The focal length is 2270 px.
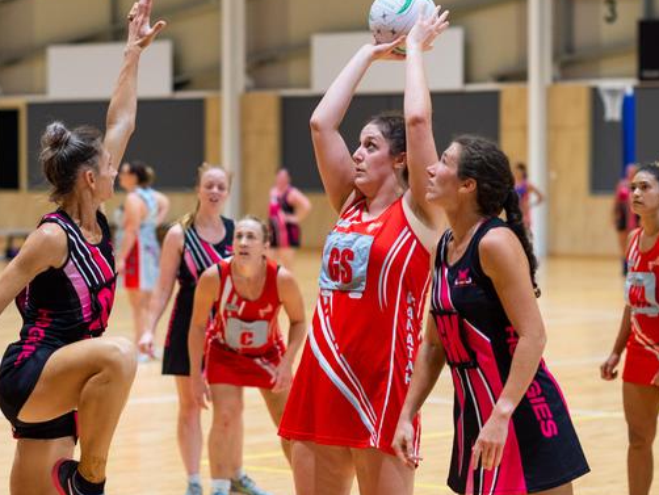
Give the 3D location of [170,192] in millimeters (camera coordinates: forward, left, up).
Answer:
(50822, 3571, 1235)

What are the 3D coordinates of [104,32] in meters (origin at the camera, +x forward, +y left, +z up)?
(52.01, 5.16, 4.93)

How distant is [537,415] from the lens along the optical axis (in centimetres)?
763

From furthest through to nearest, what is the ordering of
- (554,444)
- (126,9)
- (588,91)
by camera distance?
(126,9) > (588,91) > (554,444)

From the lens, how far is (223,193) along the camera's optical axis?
44.1 ft

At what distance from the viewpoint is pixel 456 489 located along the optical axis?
7678mm

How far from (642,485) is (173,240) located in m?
3.49

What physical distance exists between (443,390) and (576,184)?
81.4 ft

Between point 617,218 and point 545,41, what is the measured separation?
5.67 m

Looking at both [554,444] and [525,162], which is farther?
[525,162]

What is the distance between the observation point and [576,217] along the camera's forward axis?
4422cm

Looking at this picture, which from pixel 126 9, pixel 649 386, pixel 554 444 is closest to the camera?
pixel 554 444

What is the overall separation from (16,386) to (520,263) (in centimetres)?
184

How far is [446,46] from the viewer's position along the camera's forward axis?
4528 centimetres

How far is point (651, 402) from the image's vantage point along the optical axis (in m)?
11.3

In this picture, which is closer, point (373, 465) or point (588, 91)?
point (373, 465)

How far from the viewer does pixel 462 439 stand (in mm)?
7748

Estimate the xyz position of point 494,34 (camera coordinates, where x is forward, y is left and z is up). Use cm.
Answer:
(4506, -326, 421)

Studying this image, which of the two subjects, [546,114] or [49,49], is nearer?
[546,114]

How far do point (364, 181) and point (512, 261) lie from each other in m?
1.05

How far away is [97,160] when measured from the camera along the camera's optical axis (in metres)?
8.21

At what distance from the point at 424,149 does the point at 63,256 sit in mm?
1313

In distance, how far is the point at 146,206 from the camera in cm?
2338
